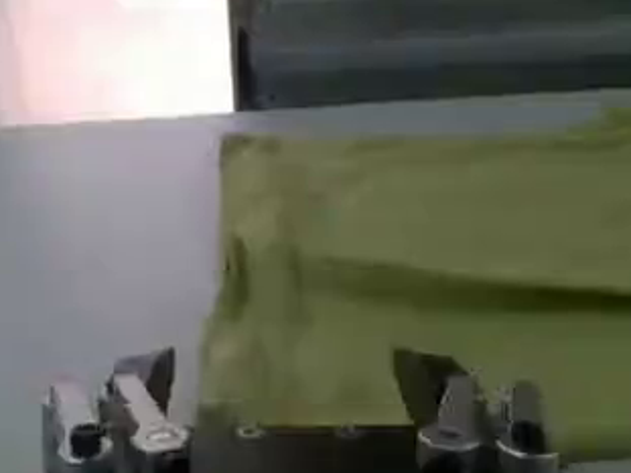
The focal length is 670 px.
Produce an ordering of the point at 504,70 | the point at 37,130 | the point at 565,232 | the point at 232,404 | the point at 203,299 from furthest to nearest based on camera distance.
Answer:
the point at 504,70, the point at 37,130, the point at 565,232, the point at 203,299, the point at 232,404

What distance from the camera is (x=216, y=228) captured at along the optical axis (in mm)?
357

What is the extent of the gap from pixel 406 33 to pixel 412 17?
0.132 meters

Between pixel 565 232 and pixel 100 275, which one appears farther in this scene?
pixel 565 232

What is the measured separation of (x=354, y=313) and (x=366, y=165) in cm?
16.7

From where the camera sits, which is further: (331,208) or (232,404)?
(331,208)

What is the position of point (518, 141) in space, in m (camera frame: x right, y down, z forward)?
(0.134, -0.064, 0.459)

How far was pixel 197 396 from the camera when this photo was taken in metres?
0.237

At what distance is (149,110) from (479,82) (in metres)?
0.793

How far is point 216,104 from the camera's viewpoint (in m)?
1.655

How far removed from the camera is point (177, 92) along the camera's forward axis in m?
1.638

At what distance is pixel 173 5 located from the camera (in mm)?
1544

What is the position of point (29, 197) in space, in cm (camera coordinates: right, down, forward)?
(-17.7, -2.4, 39.6)

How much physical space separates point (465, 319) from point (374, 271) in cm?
4.8

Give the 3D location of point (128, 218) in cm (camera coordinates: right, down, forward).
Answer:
(-10.5, -1.0, 36.8)

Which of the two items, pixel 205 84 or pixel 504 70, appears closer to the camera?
pixel 504 70

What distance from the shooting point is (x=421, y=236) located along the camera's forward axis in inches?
13.53

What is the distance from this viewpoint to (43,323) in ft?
0.906

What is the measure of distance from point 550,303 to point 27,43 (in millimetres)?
1593

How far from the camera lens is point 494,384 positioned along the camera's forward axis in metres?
0.244

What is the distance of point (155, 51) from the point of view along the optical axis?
1585mm

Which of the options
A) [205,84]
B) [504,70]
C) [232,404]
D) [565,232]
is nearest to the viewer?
[232,404]

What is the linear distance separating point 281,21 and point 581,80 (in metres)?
0.693
